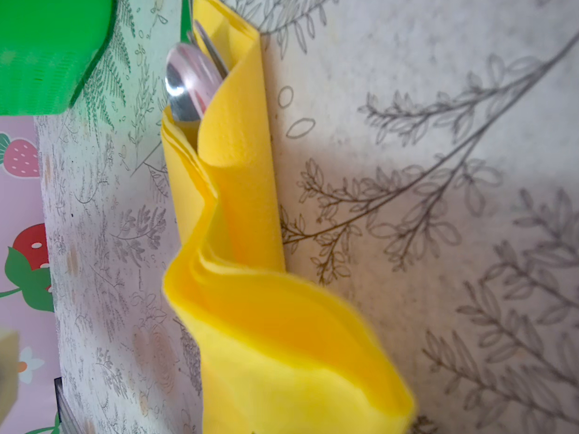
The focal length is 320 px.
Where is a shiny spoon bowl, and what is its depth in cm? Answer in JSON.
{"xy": [188, 83], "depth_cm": 9.7}
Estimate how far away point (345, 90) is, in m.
0.078
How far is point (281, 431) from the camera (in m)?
0.069
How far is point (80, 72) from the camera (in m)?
0.231
